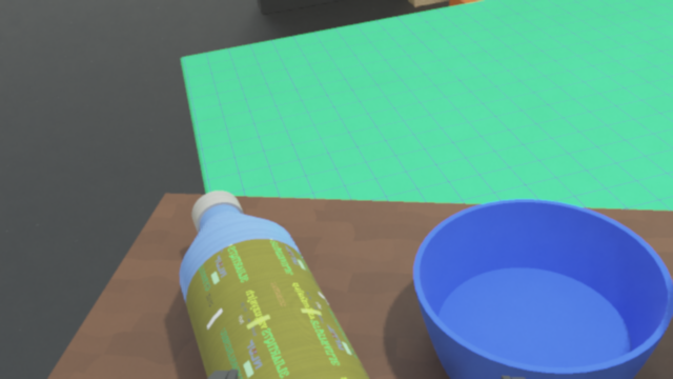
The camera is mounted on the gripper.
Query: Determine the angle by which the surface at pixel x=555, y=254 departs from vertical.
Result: 14°
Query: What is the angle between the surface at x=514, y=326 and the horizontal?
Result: 0°
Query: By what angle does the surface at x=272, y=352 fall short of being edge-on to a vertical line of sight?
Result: 82°
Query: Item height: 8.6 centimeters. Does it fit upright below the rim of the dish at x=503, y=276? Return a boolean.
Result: false
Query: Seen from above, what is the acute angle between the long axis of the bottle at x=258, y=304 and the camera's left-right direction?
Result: 68°
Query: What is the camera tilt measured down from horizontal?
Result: 35°
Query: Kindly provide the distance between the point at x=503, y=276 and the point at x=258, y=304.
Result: 15.5 centimeters
